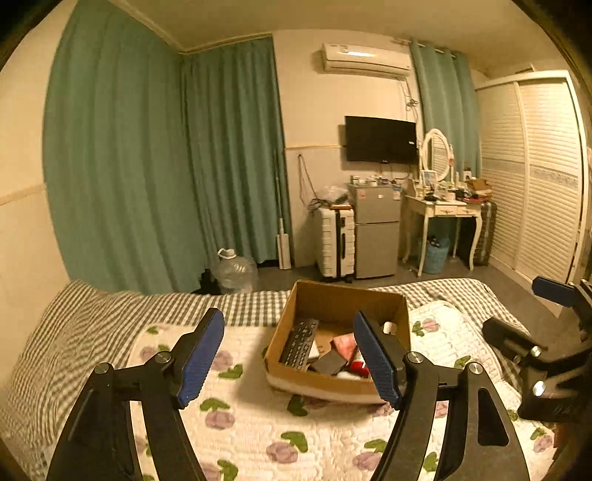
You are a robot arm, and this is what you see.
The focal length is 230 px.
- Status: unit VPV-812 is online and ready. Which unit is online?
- Unit VPV-812
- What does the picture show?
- A bedroom seen over a robot's black gripper arms, with an open cardboard box of items on a bed.
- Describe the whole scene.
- An open cardboard box holding a remote and other small items sits on a bed with a floral quilt and checked bedding. Behind it are green curtains, a white suitcase, a small fridge, a wall-mounted TV and a white dressing table with an oval mirror. Black gripper parts fill the foreground, and a white louvered wardrobe stands on the right.
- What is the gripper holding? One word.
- Nothing
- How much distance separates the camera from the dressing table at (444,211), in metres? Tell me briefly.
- Looks like 1.58 m.
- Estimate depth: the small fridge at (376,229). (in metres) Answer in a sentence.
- Its depth is about 1.76 m.
